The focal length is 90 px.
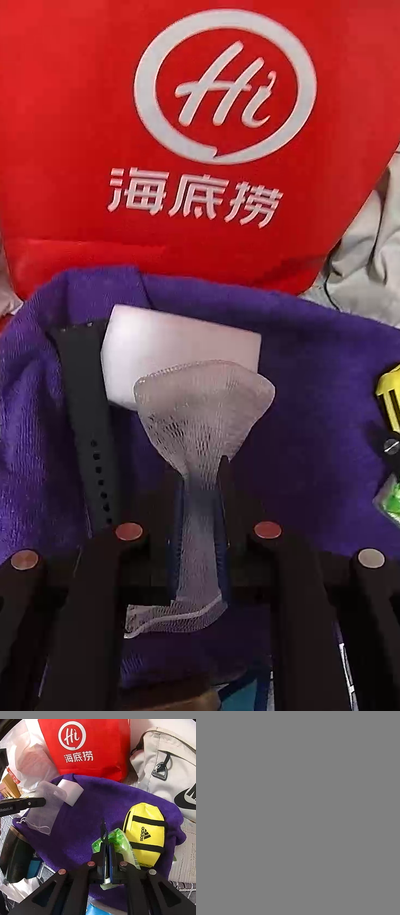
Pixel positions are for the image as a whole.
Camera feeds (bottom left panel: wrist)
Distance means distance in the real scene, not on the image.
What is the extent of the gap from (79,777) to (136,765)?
155mm

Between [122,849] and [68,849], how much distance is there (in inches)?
4.01

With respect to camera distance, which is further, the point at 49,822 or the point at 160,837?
the point at 49,822

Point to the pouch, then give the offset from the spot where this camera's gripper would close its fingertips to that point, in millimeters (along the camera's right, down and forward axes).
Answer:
(48, 809), offset (-123, -60, 54)

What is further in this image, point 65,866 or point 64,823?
point 64,823

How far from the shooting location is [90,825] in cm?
18.3

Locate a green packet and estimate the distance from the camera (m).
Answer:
[118, 839], 0.120 m

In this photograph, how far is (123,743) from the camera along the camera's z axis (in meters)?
0.152

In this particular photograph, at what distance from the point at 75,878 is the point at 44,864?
146 mm

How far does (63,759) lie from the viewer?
225 millimetres

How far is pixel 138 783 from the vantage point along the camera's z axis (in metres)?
0.221

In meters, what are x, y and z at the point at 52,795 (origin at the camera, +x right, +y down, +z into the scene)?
(-0.094, -0.046, 0.173)

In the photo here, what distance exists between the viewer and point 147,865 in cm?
10.3

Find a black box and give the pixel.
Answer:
(14,854)

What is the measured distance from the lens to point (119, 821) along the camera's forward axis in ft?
0.575

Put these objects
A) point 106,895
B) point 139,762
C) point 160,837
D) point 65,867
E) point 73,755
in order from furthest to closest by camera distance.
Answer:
1. point 73,755
2. point 139,762
3. point 65,867
4. point 160,837
5. point 106,895

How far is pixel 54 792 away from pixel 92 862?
6.18 inches

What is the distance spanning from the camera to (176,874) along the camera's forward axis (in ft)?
0.322

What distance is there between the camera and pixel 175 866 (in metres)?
0.107

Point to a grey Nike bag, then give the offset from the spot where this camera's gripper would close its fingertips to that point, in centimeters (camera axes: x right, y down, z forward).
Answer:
(180, 776), offset (14.0, -12.4, -1.6)

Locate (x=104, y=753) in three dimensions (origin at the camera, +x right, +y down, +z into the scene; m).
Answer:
(0.011, -0.142, 0.169)
